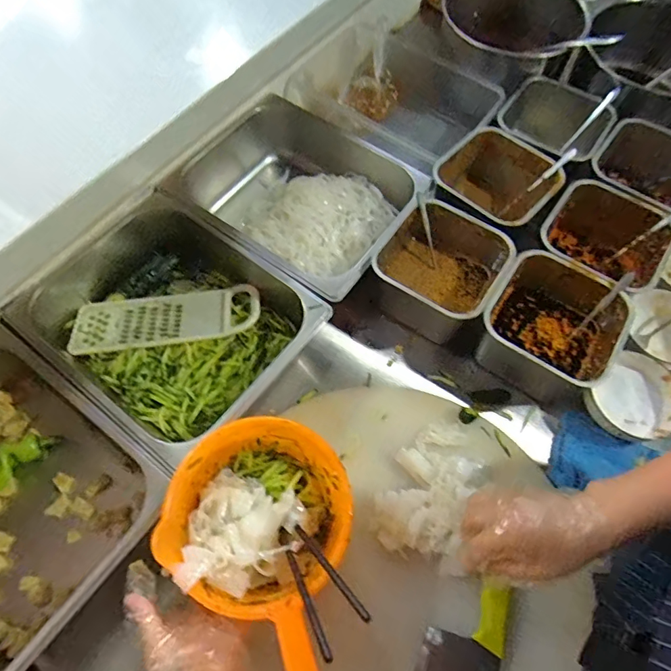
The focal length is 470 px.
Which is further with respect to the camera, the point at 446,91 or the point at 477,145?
the point at 446,91

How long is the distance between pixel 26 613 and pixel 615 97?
1048mm

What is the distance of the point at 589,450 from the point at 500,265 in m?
0.269

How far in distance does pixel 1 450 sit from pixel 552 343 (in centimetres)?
71.0

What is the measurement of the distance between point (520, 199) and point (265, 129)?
434 mm

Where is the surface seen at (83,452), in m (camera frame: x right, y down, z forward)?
(-0.337, 0.156, 0.635)

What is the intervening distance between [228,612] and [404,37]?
939 mm

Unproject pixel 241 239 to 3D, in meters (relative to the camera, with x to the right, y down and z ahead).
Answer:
(-0.127, -0.131, 0.630)

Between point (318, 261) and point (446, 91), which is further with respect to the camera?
point (446, 91)

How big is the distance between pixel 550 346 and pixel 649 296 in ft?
0.577

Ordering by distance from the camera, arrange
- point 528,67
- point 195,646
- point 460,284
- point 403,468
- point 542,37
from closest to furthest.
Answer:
point 195,646 < point 403,468 < point 460,284 < point 528,67 < point 542,37

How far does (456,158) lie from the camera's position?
726 mm

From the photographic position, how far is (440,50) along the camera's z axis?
31.85 inches

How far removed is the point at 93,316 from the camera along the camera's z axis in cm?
65.5

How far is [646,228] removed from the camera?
26.53 inches

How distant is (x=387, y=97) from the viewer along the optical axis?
87.7 centimetres

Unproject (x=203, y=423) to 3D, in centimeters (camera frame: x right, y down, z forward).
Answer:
(-16.6, 11.1, 59.5)

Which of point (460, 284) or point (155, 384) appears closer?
point (155, 384)

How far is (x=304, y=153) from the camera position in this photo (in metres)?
0.789

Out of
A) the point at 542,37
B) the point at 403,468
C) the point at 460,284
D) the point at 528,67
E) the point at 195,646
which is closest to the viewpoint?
the point at 195,646

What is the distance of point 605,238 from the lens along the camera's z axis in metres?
0.711

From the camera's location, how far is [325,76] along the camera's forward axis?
0.812 meters

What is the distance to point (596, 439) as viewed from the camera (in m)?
0.600
